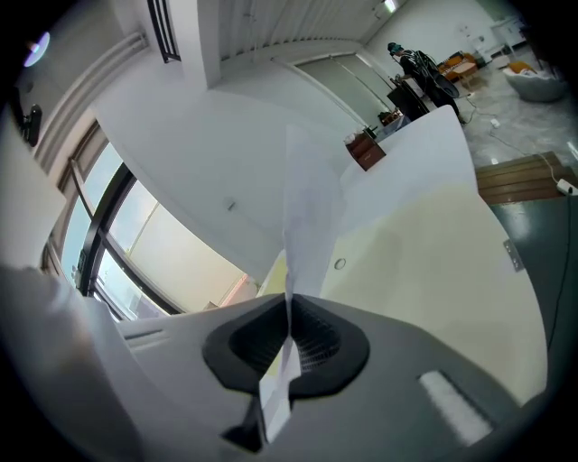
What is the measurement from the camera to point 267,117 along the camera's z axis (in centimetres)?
115.0

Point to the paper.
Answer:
[311, 195]

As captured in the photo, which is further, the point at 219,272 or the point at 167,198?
the point at 219,272

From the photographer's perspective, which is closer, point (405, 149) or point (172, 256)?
point (405, 149)

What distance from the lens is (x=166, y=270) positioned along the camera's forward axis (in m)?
1.16

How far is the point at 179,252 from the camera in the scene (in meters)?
1.21

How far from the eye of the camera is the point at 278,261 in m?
0.44

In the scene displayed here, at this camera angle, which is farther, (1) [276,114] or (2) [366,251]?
(1) [276,114]

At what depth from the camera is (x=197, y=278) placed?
1257 millimetres

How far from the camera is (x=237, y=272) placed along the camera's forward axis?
1.38 meters

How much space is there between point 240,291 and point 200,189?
1.12 metres

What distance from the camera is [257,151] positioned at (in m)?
1.12

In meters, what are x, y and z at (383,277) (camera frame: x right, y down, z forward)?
(0.136, 0.072, 0.172)

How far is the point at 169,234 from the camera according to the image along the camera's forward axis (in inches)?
46.38

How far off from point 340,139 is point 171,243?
2224mm

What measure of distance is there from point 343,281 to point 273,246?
0.95 m

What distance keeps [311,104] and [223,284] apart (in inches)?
91.53

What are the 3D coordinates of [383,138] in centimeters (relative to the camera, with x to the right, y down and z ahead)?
(112.1, -109.8, 129.3)
